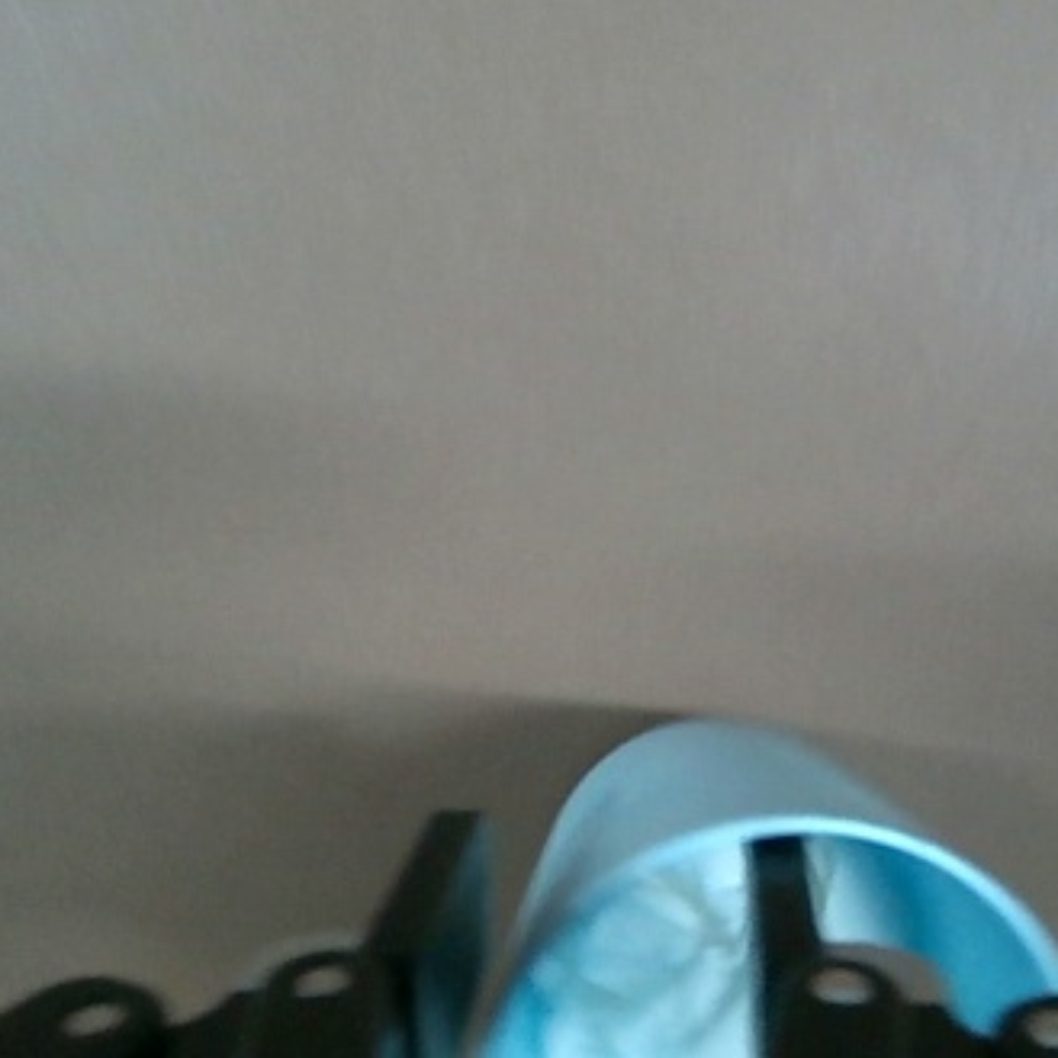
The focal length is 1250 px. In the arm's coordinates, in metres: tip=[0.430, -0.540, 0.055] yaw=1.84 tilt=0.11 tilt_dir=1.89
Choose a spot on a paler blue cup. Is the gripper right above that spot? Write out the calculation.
Paler blue cup: pixel (699, 786)
Going straight down, the gripper lands at: (598, 796)
Offset right in the picture ≈ 0.013 m
Offset up in the picture ≈ 0.014 m
Picture right, in the arm's axes = (cos(yaw), sin(yaw)) = (cos(1.84), sin(1.84)) = (-0.266, 0.964)
Picture up, in the arm's axes = (-sin(yaw), cos(yaw)) = (-0.964, -0.266)
Move = offset right × picture right + offset up × picture up = 0.013 × (-0.266, 0.964) + 0.014 × (-0.964, -0.266) = (-0.017, 0.009) m
Goal = tip + move = (0.430, -0.540) + (-0.017, 0.009) = (0.413, -0.531) m
Length of the move = √((-0.017)² + 0.009²) = 0.019 m
Lined up (within 0.02 m)? 0.019 < 0.02, so yes
